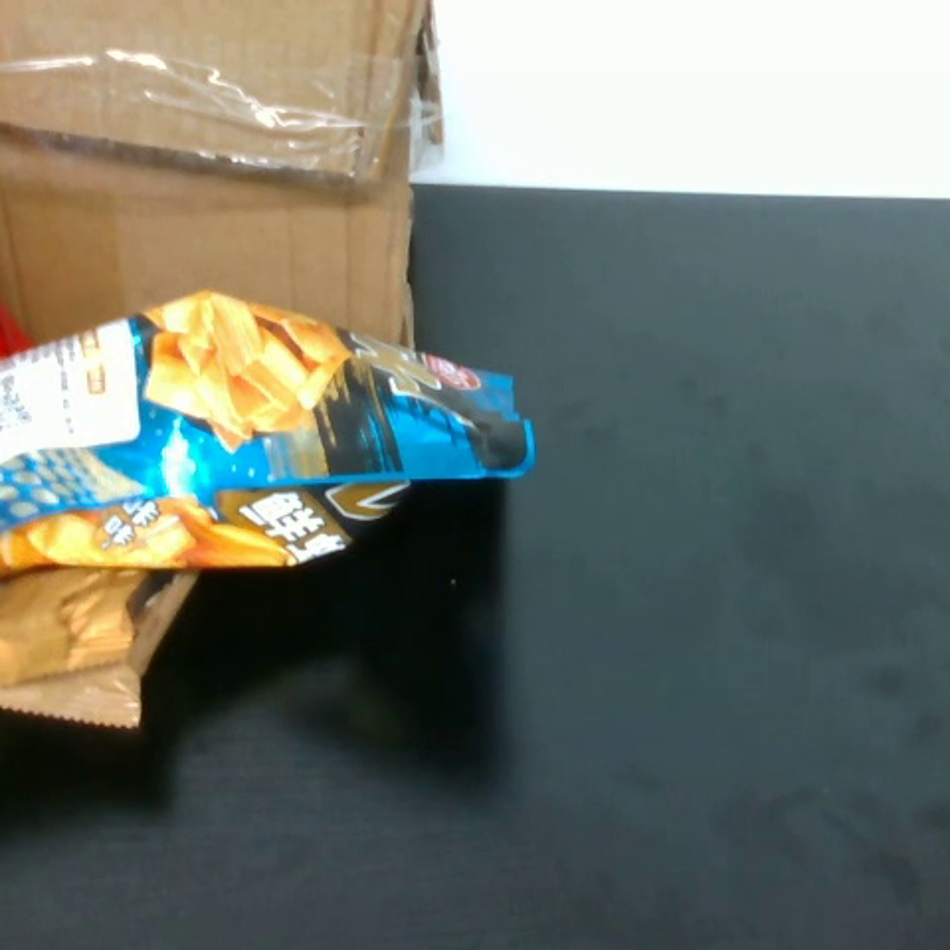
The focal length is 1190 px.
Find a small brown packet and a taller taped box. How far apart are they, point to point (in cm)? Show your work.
Small brown packet: at (107, 622), depth ≈ 33.1 cm
Taller taped box: at (194, 143), depth ≈ 33.3 cm
Offset in the image plane ≈ 13.5 cm
Depth offset = 33.3 - 33.1 = 0.2 cm
Total distance = sqrt(offset in the image plane^2 + depth offset^2) = sqrt(13.5^2 + 0.2^2) = 13.5 cm
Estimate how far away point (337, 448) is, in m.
0.328
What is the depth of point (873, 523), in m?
0.455
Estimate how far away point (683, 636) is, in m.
0.399
